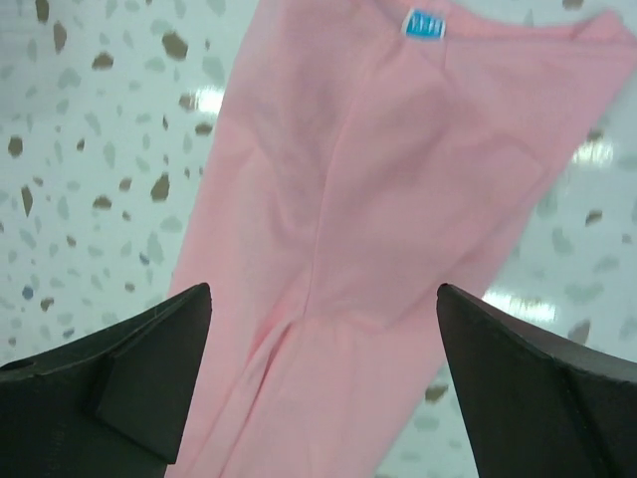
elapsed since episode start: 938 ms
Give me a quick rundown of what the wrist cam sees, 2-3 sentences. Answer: A pink piece of fabric with a small blue tag near the top lies on a pale surface with grey and brown speckles. Two dark gripper fingers come in from the lower left and lower right. Bright light reflections show on the surface around the fabric.
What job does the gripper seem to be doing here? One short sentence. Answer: It seems to be handling a piece of fabric, perhaps to fold or pick it up.
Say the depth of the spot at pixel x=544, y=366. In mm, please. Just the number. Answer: 76
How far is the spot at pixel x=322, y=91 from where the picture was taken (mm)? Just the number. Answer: 253
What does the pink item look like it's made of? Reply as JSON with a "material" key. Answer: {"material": "fabric"}
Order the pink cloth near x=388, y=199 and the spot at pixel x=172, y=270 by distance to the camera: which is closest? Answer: pink cloth near x=388, y=199
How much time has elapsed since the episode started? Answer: 938 ms
